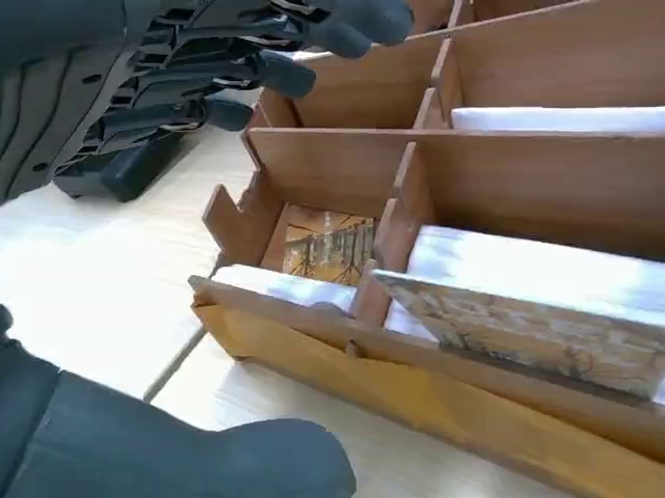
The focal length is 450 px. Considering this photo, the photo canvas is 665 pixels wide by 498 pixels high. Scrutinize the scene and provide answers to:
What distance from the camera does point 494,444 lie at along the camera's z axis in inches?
6.61

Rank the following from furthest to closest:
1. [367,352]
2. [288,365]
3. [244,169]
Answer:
[244,169]
[288,365]
[367,352]

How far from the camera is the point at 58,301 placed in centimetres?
39.6

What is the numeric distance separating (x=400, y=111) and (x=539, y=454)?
0.537 ft

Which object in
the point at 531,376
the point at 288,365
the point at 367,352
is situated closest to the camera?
the point at 531,376

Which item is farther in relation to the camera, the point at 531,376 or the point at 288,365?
the point at 288,365

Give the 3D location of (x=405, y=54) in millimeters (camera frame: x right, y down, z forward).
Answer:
(33, -89, 209)

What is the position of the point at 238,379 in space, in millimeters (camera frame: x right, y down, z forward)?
(-54, 74, 253)

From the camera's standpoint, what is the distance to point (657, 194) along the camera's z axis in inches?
5.96

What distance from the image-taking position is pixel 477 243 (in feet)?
0.59

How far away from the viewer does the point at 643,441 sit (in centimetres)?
12.0

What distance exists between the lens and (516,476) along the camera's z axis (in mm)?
174

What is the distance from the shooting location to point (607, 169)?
15.4 cm

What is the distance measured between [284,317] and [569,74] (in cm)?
15.3

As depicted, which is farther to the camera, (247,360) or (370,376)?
(247,360)

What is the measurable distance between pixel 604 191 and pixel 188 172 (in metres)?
0.44

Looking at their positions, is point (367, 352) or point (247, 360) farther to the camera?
point (247, 360)

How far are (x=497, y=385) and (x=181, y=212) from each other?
1.230 ft

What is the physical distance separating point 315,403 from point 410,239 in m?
0.10

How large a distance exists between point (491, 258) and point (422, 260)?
0.086ft

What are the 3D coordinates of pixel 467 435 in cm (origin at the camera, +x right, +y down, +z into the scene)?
(5.1, 7.1, 17.5)

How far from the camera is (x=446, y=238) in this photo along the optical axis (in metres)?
0.19

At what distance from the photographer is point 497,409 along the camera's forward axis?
5.82 inches
